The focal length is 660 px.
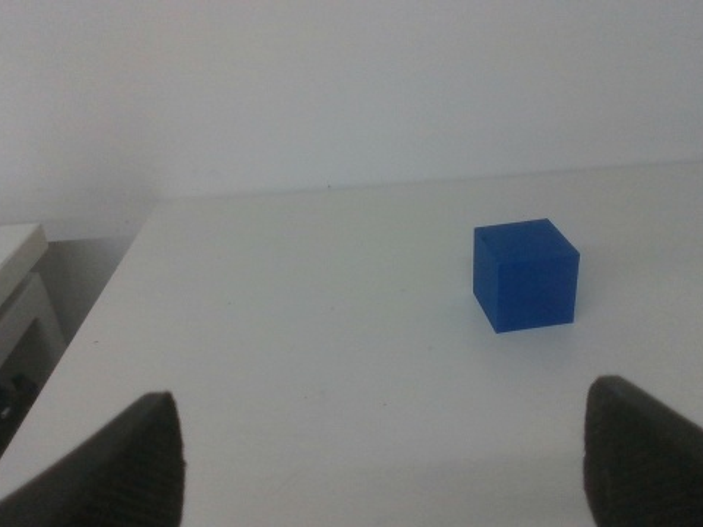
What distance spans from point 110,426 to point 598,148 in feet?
1.960

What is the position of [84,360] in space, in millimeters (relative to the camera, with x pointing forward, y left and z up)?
(433, 172, -63)

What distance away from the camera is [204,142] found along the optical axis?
2.026 ft

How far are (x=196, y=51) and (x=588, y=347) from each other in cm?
40.4

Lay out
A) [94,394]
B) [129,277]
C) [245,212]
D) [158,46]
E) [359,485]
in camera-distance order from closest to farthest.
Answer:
[359,485] < [94,394] < [129,277] < [158,46] < [245,212]

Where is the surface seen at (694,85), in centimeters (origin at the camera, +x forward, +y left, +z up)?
(59.2, -30.8, 16.0)

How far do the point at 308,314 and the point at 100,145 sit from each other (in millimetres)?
297

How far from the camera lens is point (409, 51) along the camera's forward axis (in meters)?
0.577

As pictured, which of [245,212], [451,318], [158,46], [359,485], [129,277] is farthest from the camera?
[245,212]

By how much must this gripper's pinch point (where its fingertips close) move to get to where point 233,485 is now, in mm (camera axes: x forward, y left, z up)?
(208, 64, -77)

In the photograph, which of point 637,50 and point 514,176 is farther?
point 514,176

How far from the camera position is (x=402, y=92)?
1.949ft

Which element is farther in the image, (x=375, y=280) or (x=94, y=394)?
(x=375, y=280)

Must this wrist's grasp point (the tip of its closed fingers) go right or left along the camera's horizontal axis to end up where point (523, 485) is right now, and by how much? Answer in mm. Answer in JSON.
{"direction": "right", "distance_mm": 74}

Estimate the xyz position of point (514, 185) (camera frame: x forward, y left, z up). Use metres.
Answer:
(0.621, -0.154, 0.074)

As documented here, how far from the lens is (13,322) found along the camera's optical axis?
548 millimetres

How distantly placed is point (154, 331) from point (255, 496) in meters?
0.174

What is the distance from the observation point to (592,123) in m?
0.608

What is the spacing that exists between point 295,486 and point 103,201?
421 millimetres

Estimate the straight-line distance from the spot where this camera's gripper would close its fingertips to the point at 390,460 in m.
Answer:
0.223

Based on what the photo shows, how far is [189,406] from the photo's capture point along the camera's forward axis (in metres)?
0.382

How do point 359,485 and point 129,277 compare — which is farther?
point 129,277

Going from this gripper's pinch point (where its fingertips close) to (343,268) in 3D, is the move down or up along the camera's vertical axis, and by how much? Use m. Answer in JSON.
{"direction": "up", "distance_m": 0.027}

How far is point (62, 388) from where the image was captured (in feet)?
1.341

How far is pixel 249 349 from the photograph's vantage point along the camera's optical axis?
0.425 metres

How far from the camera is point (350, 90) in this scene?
593mm

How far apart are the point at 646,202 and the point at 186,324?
1.282 feet
